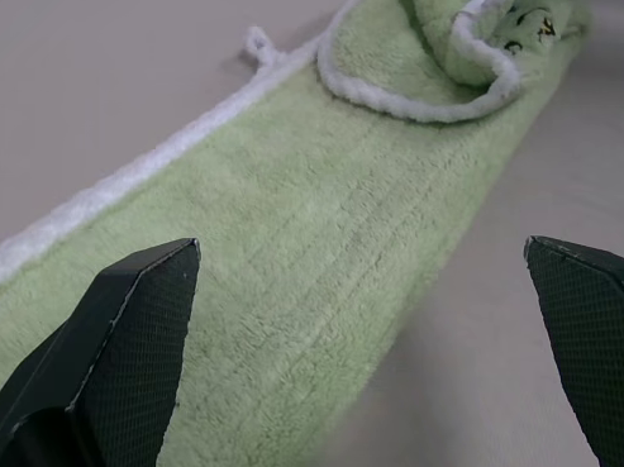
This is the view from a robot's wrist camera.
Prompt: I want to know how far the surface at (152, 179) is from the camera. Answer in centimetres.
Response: About 19.3cm.

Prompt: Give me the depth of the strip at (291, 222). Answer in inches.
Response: The depth is 6.9in.

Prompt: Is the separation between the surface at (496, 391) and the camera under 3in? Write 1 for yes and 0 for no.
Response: 0

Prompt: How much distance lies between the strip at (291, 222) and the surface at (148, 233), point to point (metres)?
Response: Roughly 0.049m in a straight line.

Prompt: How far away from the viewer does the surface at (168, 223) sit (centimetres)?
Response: Its depth is about 17.7cm.

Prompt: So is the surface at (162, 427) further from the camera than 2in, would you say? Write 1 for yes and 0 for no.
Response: 1

